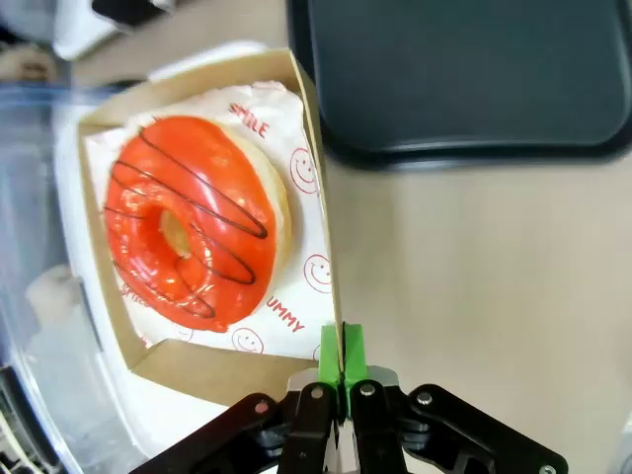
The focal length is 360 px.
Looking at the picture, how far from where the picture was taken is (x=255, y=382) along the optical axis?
6.16 inches

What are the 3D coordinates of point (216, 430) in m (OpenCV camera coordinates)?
(-0.027, 0.051, 0.086)

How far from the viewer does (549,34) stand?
185 mm

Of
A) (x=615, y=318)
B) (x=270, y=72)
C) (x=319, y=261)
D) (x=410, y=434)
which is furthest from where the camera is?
(x=615, y=318)

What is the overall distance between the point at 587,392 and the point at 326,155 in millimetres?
301

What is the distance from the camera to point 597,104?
18.5cm

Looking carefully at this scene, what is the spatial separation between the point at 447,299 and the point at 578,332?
11.6cm

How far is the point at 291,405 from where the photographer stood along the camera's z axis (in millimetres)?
99

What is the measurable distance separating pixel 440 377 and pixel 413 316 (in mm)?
61

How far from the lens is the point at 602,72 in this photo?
177 millimetres

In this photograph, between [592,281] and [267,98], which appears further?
[592,281]

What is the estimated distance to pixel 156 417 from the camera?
40.7 centimetres

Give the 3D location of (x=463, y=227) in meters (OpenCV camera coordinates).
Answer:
(0.105, -0.010, 0.239)

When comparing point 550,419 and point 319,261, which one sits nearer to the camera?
point 319,261

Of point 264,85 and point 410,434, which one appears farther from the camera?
point 264,85

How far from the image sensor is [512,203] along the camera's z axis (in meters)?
0.224

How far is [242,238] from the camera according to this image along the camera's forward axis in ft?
0.393

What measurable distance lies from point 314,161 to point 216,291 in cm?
5.9

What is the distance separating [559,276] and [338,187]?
0.593 ft

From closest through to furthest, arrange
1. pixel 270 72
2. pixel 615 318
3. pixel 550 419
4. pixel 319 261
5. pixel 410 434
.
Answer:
pixel 410 434, pixel 270 72, pixel 319 261, pixel 615 318, pixel 550 419

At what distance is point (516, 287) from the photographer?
0.234 meters

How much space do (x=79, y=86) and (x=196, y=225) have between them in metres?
0.376

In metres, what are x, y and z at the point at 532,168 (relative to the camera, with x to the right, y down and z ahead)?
(0.150, -0.051, 0.213)
